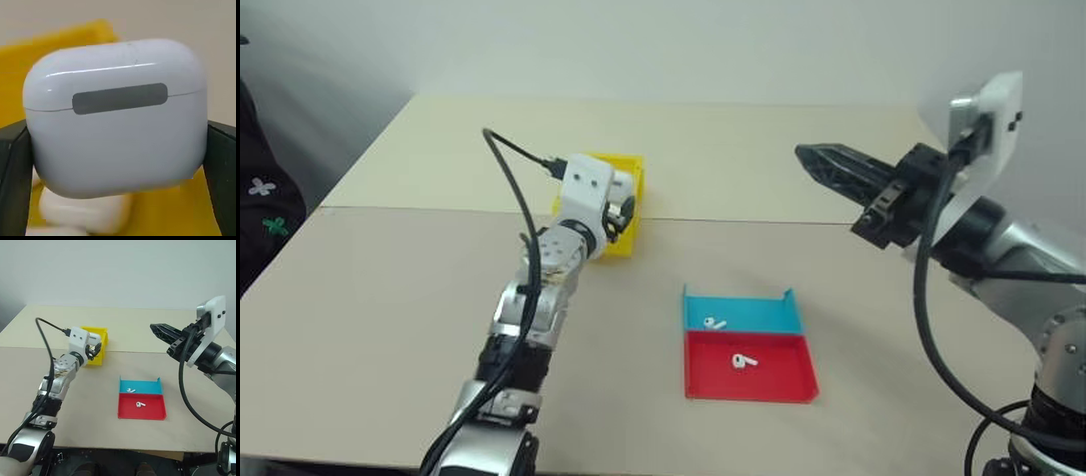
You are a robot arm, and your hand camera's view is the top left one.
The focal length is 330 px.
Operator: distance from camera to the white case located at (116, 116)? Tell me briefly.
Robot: Around 8.7cm.
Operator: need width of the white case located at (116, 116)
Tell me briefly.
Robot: Around 4.9cm, I'd say.
